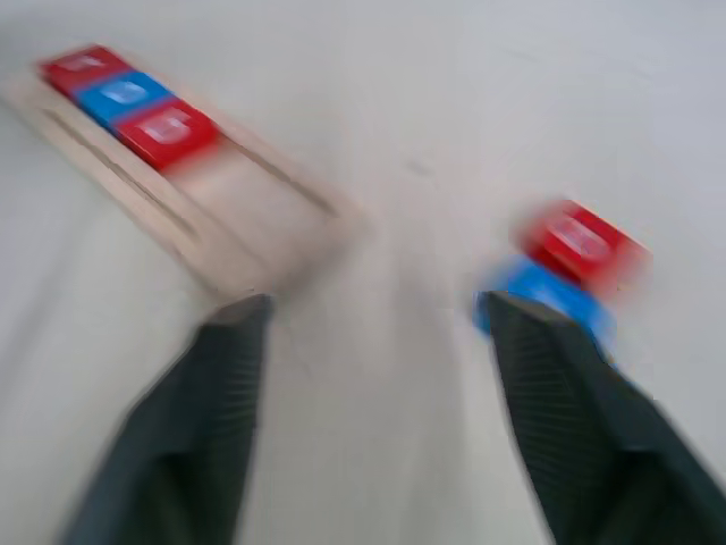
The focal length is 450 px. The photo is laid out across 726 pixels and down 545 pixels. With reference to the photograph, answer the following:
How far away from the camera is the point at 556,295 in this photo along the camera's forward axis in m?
0.142

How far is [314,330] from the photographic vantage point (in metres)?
0.142

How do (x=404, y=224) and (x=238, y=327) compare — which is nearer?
(x=238, y=327)

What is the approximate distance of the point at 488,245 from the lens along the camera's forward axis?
0.164 m

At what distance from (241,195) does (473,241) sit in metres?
0.090

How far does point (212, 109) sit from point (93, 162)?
55mm

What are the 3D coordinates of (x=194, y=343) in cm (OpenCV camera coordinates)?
(-2.7, 1.2, 7.5)

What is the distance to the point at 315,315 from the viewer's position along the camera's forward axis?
0.146m

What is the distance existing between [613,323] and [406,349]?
0.071 meters

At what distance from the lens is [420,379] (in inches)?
5.24

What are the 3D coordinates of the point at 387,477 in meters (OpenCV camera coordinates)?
(0.008, 0.053, 0.115)

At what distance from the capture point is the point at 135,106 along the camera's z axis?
7.36 inches

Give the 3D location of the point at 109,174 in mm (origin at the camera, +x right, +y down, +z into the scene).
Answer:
(-97, -38, 174)

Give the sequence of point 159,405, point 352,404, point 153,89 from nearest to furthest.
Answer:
1. point 159,405
2. point 352,404
3. point 153,89

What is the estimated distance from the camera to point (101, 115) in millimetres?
183

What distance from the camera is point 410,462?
0.118 meters

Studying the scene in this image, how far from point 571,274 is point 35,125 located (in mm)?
220

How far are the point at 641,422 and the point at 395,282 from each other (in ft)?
0.323

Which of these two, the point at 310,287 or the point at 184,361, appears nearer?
the point at 184,361

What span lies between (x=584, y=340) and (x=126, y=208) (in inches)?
6.25

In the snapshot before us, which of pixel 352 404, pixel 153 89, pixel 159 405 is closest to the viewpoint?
pixel 159 405

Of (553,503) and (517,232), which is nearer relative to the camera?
(553,503)

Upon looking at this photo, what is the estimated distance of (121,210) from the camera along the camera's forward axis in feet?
0.549
